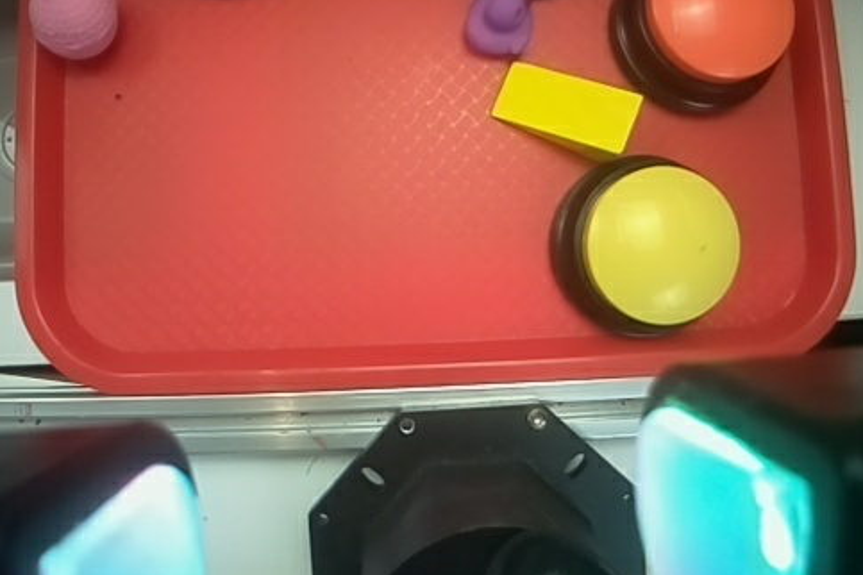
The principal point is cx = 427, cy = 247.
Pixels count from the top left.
Q1. Estimate the camera-relative 3D coordinates of the purple duck. Units: cm. Axes: x right, y up, z backward.
A1. (3.4, 10.6, -27.1)

Q2. Locate the yellow wedge in 3D relative to the camera. Output x, y, z in cm, where the axes are x right, y up, z backward.
A2. (6.7, 6.6, -27.7)

